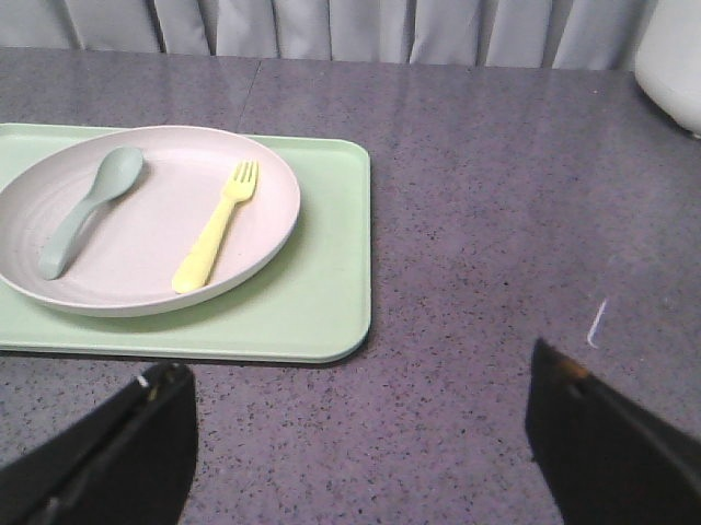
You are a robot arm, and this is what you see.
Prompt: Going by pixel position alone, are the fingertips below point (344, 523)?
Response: No.

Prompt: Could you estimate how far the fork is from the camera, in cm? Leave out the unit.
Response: 38.0

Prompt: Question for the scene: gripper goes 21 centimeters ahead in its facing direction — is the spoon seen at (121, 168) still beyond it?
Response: Yes.

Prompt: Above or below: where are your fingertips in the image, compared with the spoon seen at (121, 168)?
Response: Below.

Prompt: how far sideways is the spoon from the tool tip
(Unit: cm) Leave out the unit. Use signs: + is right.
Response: -20.0

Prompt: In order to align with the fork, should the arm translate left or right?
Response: left

